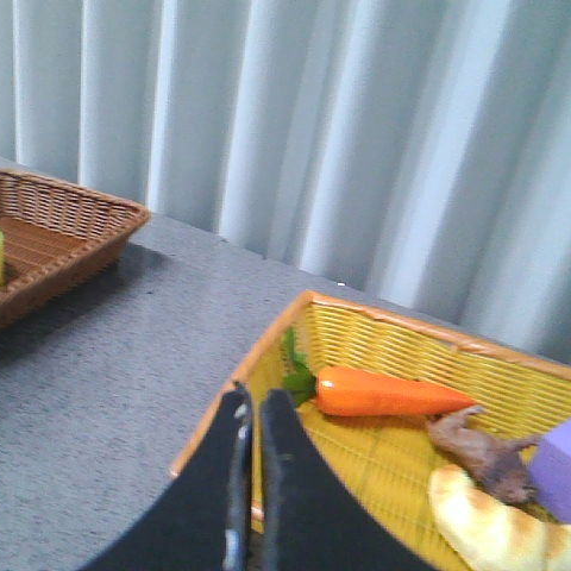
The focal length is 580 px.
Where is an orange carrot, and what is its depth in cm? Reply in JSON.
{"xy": [350, 391], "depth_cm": 48.6}
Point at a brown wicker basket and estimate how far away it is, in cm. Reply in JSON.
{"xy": [64, 228], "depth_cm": 73.6}
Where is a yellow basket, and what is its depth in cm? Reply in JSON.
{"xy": [382, 457], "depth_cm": 47.0}
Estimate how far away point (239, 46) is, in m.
0.76
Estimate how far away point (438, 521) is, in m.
0.41
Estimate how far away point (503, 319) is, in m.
0.71
